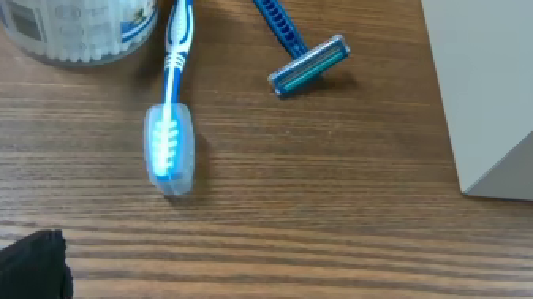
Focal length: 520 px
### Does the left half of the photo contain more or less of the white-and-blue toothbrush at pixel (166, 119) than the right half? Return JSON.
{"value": "more"}

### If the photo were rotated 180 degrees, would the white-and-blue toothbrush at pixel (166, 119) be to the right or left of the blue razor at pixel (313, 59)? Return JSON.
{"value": "right"}

